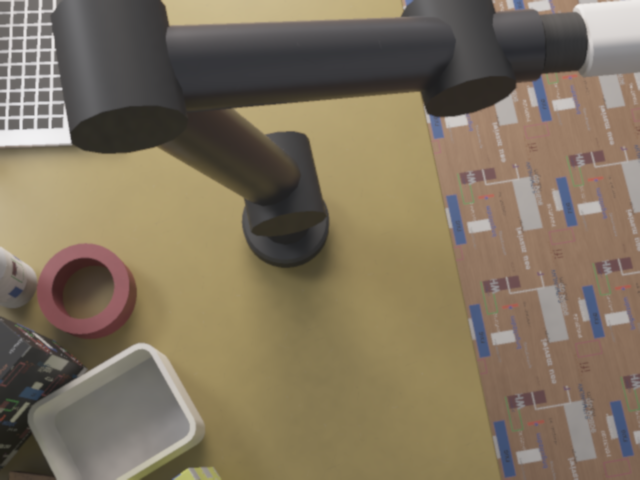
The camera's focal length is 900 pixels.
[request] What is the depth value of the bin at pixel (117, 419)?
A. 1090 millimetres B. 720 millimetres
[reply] A.
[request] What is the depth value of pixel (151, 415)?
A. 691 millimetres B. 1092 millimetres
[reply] B.
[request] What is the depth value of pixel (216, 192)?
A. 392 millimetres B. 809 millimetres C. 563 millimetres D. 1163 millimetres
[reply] D.
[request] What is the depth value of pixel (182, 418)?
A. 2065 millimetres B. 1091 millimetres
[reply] B.
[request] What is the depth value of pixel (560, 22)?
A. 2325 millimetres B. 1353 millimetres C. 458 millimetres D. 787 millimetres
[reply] D.
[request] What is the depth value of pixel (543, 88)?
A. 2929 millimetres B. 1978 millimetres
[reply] B.
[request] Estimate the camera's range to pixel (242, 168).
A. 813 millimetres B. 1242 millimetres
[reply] A.
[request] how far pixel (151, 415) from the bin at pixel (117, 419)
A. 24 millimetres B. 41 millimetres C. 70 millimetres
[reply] B.
